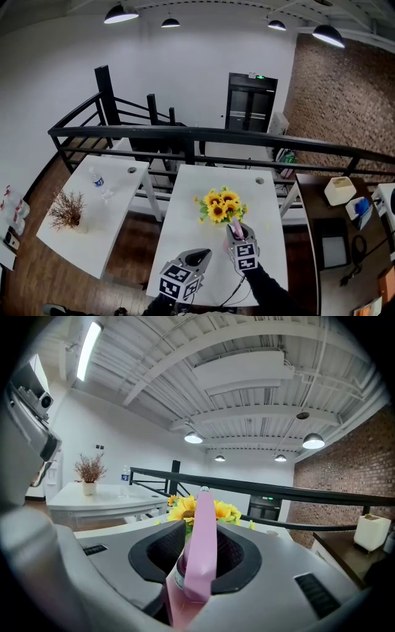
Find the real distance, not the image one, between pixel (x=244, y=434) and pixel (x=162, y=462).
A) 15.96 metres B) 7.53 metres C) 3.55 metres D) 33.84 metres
C
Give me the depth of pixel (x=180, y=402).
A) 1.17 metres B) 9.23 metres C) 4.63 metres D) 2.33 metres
D
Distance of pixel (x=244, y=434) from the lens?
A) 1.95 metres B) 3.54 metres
B
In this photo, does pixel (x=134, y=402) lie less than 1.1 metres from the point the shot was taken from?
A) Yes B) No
B
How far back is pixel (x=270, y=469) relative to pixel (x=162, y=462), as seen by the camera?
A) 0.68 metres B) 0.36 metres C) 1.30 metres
A
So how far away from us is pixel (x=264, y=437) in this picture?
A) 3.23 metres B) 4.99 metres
A
